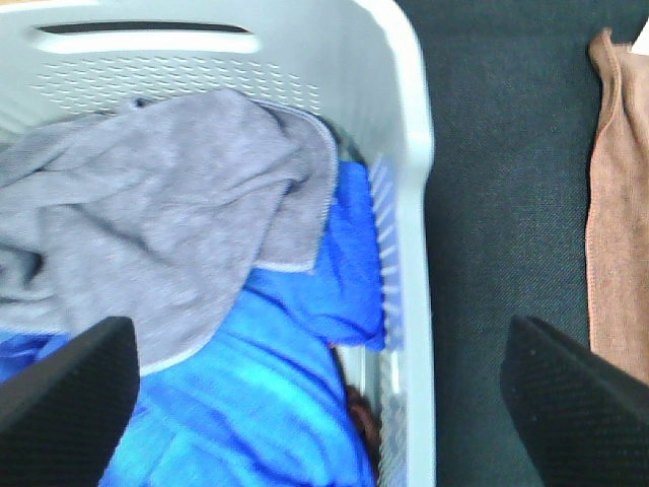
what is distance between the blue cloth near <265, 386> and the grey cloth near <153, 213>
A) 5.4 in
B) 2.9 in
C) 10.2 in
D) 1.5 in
A
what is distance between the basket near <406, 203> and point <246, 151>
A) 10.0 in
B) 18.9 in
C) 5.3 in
C
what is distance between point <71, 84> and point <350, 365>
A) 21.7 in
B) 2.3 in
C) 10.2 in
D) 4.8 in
C
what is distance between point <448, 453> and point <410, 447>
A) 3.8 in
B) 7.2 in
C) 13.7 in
B
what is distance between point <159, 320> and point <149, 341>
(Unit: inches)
0.6 in.
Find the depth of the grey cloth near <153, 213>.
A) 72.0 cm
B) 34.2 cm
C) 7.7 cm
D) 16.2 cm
B
